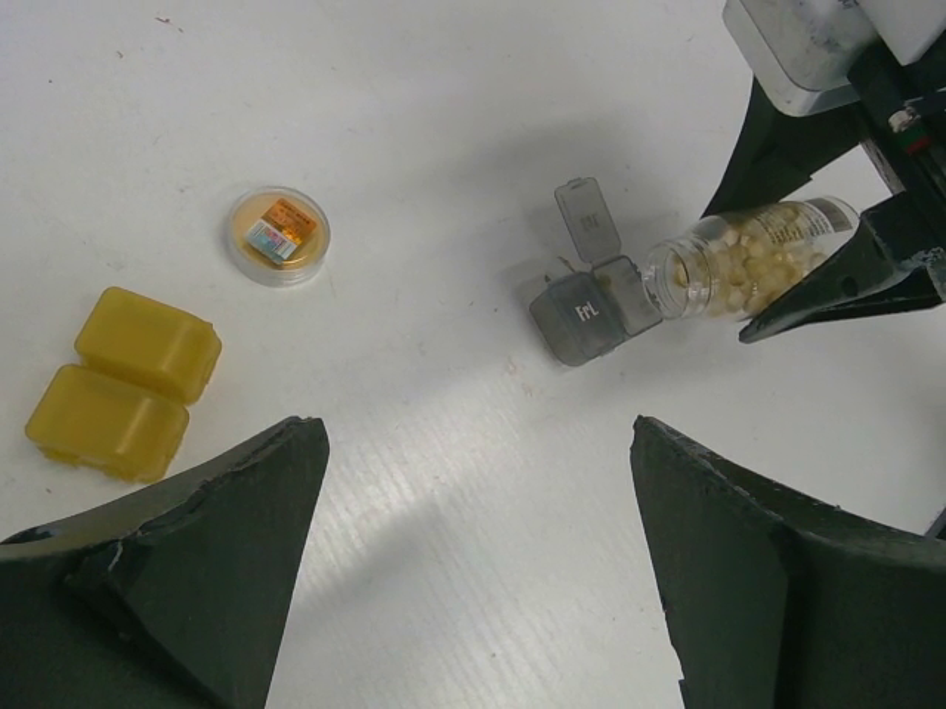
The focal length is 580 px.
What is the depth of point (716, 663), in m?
0.095
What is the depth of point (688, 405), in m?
0.299
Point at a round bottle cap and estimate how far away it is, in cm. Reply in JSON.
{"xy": [277, 228], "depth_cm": 22.8}
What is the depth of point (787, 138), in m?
0.229
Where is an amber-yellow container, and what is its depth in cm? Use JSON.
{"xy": [93, 420], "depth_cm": 17.7}
